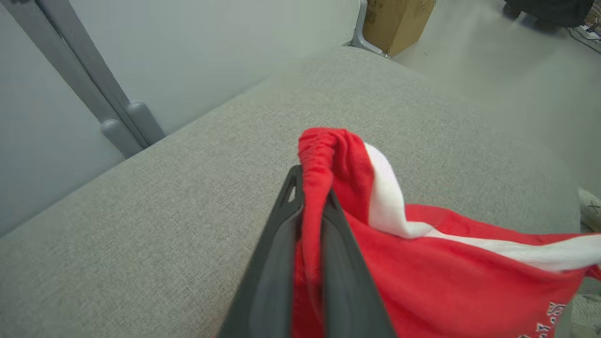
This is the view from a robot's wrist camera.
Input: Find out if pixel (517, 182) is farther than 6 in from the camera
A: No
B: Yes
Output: B
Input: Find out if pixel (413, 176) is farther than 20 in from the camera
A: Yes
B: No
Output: B
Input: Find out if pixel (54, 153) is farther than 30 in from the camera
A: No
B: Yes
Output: A
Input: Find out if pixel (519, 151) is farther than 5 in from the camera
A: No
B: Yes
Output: B
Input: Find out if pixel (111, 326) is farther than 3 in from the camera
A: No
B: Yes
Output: B
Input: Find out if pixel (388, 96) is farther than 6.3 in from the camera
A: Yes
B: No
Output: A
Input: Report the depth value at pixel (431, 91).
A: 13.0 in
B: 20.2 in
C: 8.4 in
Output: A
